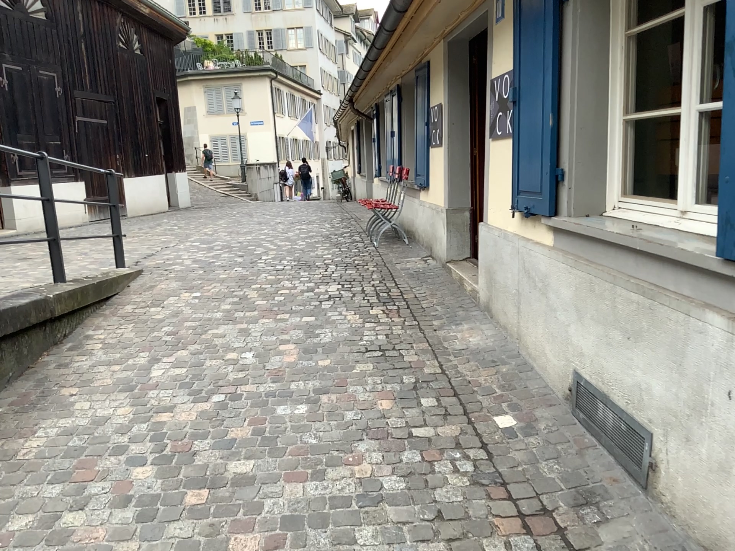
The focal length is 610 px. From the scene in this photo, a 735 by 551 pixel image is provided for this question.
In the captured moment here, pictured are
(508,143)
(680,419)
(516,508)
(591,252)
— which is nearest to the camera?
(680,419)

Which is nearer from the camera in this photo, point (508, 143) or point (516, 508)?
point (516, 508)

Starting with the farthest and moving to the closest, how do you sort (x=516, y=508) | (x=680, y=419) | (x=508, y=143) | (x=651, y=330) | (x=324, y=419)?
(x=508, y=143) → (x=324, y=419) → (x=516, y=508) → (x=651, y=330) → (x=680, y=419)

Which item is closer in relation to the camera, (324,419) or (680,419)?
(680,419)

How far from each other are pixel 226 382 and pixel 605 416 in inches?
79.2

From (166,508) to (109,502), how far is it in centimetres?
24

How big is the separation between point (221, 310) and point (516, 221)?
2.47 metres

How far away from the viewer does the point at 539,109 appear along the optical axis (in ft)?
10.1

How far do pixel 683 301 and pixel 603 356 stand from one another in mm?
630

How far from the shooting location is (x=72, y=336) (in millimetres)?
4301

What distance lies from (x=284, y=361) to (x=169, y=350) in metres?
0.82

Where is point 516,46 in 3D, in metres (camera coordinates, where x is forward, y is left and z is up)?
(3.35, -0.85, 1.26)

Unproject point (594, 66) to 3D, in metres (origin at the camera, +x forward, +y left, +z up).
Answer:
(2.84, -1.08, 0.98)

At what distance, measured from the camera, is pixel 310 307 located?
191 inches

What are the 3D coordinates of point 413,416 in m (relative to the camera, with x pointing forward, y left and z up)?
(3.00, -0.26, -0.69)

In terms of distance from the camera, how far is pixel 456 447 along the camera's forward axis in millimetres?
2701

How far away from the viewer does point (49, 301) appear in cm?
423

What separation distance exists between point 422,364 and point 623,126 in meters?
1.67

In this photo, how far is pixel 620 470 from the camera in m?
2.40

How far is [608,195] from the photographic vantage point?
298 cm

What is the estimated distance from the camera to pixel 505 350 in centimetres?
369

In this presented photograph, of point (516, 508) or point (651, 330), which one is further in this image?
point (516, 508)

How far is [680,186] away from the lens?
2.34 m
